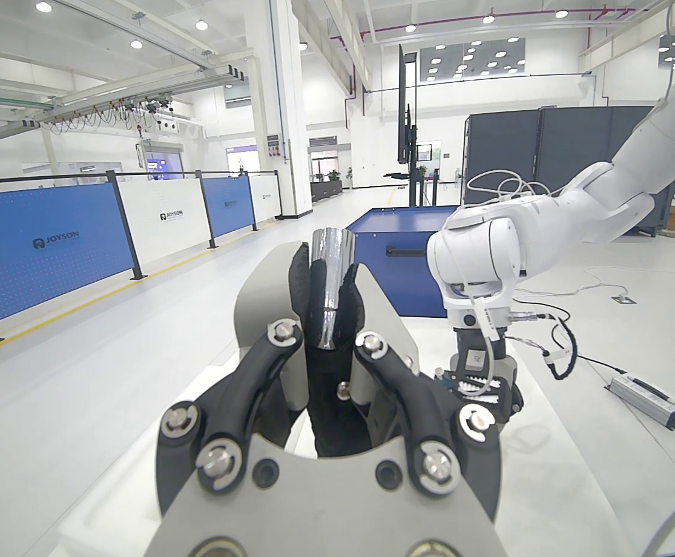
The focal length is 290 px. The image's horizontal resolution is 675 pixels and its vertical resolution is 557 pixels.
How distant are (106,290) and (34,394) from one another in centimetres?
179.0

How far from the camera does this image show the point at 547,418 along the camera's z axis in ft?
1.414

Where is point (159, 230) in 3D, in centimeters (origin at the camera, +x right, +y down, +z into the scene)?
(-225.6, -60.1, 354.9)

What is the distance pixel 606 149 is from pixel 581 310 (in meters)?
2.564

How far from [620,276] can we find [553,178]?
64.70 inches

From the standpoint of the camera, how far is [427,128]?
6.849 metres

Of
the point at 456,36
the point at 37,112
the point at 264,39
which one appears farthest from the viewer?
the point at 456,36

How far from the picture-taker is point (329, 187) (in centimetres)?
830.7

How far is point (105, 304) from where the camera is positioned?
2574 mm

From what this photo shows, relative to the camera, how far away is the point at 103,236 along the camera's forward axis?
9.115 feet

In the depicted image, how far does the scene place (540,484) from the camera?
0.337 m

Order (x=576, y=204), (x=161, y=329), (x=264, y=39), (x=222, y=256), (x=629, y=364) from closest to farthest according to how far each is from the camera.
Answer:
1. (x=576, y=204)
2. (x=629, y=364)
3. (x=161, y=329)
4. (x=222, y=256)
5. (x=264, y=39)

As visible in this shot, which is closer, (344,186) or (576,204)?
(576,204)

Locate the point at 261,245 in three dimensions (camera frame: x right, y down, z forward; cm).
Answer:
(-118.6, -51.3, 447.0)

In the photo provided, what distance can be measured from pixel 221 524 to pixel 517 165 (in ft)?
15.119

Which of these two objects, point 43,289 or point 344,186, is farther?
point 344,186

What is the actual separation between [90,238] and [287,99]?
428.5cm

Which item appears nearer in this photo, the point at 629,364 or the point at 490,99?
the point at 629,364

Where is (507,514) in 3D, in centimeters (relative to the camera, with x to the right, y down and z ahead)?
(18.7, 25.8, 30.9)

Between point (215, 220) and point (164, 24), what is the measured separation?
329.3 centimetres

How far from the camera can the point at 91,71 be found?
5087mm

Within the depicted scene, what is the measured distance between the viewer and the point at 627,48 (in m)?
5.049

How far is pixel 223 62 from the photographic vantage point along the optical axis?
16.756 feet
